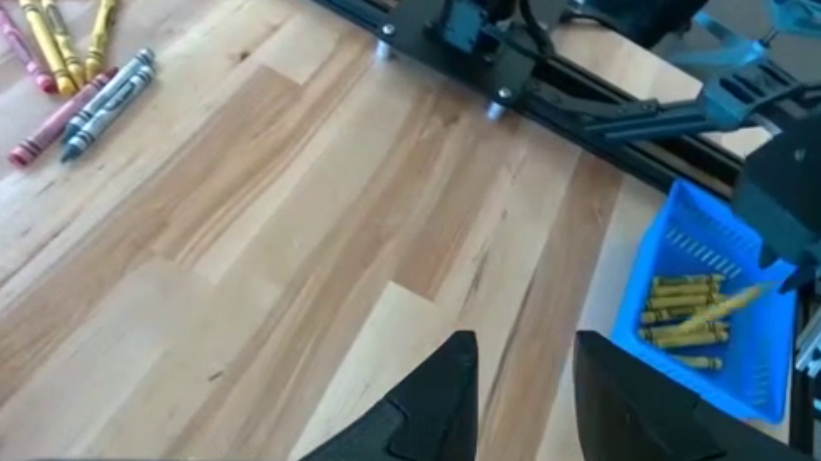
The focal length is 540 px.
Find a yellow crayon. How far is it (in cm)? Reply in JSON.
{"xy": [30, 9], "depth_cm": 35.9}
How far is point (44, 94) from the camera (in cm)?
34.3
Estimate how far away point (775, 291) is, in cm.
40.7
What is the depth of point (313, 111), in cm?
40.6
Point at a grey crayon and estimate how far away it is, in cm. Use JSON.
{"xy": [82, 141], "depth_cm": 33.1}
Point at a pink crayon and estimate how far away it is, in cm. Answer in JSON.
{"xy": [30, 149], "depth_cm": 31.8}
